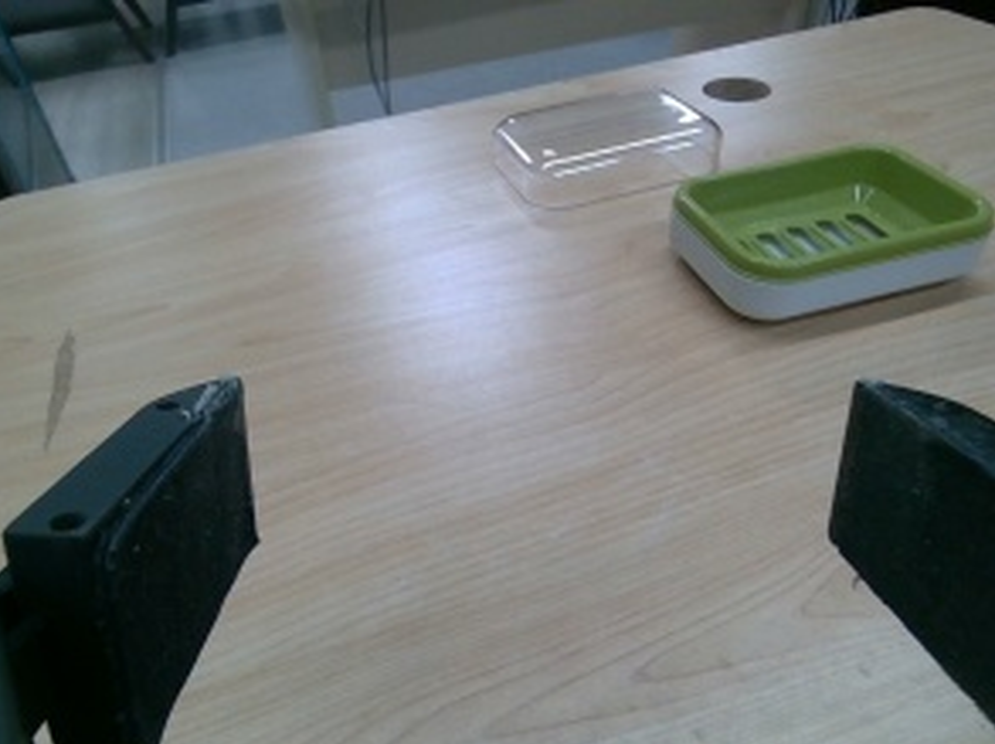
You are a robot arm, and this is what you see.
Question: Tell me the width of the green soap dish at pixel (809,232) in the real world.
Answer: Approx. 13.9 cm.

